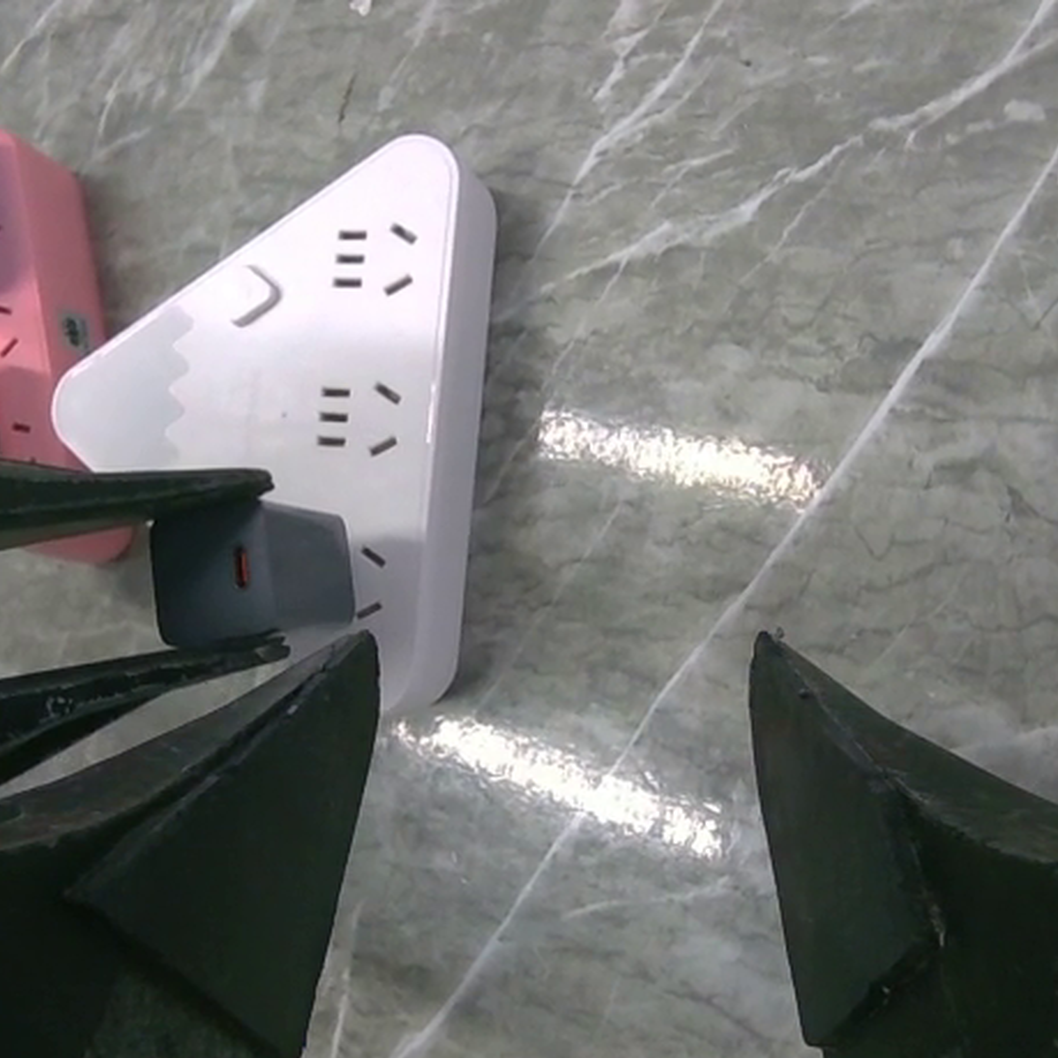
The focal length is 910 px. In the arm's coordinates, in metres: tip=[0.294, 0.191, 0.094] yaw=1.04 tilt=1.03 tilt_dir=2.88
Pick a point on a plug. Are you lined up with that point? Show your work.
Plug: pixel (252, 579)
Spot straight below the gripper: (711, 654)
Error right in the picture ≈ -0.071 m
Error up in the picture ≈ 0.015 m
Picture right, in the arm's axes = (cos(yaw), sin(yaw)) = (cos(1.04), sin(1.04)) = (0.506, 0.862)
Picture up, in the arm's axes = (-sin(yaw), cos(yaw)) = (-0.862, 0.506)
Move = error right × picture right + error up × picture up = -0.071 × (0.506, 0.862) + 0.015 × (-0.862, 0.506) = (-0.049, -0.054) m
Goal = tip + move = (0.294, 0.191) + (-0.049, -0.054) = (0.245, 0.137) m
Distance to move = √((-0.049)² + (-0.054)²) = 0.073 m
Lined up (within 0.02 m)? 0.073 ≥ 0.02, so no
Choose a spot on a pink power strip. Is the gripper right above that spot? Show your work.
Pink power strip: pixel (31, 298)
Spot straight below the gripper: (711, 654)
Error right in the picture ≈ -0.213 m
Error up in the picture ≈ 0.113 m
Picture right, in the arm's axes = (cos(yaw), sin(yaw)) = (cos(1.04), sin(1.04)) = (0.506, 0.862)
Picture up, in the arm's axes = (-sin(yaw), cos(yaw)) = (-0.862, 0.506)
Move = error right × picture right + error up × picture up = -0.213 × (0.506, 0.862) + 0.113 × (-0.862, 0.506) = (-0.205, -0.126) m
Goal = tip + move = (0.294, 0.191) + (-0.205, -0.126) = (0.089, 0.065) m
Distance to move = √((-0.205)² + (-0.126)²) = 0.241 m
Lined up (within 0.02 m)? 0.241 ≥ 0.02, so no
